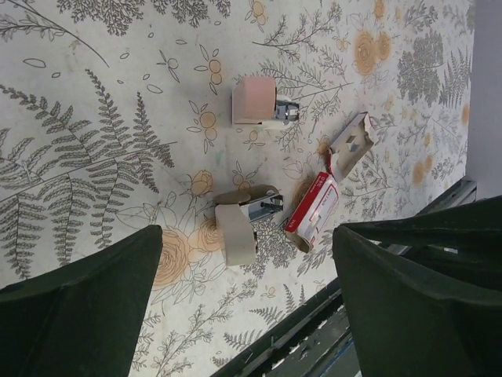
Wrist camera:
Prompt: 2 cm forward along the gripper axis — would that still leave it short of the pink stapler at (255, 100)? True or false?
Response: true

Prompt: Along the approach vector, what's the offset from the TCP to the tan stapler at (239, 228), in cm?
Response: roughly 0.8 cm

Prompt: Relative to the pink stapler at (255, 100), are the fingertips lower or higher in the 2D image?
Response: lower

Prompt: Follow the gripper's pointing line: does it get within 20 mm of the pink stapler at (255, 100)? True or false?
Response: false

